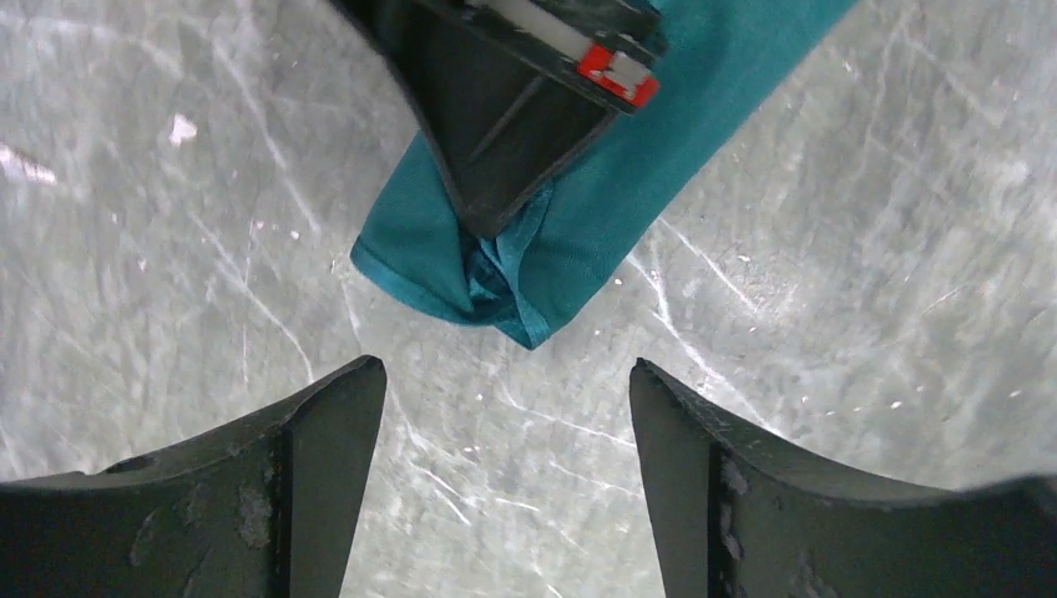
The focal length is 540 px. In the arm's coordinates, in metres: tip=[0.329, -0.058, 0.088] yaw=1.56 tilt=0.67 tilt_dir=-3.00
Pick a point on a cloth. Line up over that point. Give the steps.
Cloth: pixel (511, 283)
Spot straight below the gripper: (528, 316)
Offset right in the image ≈ -0.006 m
Offset up in the image ≈ 0.013 m
Image right, in the arm's axes = (cos(yaw), sin(yaw)) = (cos(1.56), sin(1.56)) = (0.011, 1.000)
Image up, in the arm's axes = (-sin(yaw), cos(yaw)) = (-1.000, 0.011)
Move = offset right × image right + offset up × image up = -0.006 × (0.011, 1.000) + 0.013 × (-1.000, 0.011) = (-0.013, -0.006) m
Goal = tip + move = (0.329, -0.058) + (-0.013, -0.006) = (0.316, -0.064) m
Length of the move = √((-0.013)² + (-0.006)²) = 0.014 m
Lined up before moving (within 0.02 m)? 0.014 < 0.02, so yes
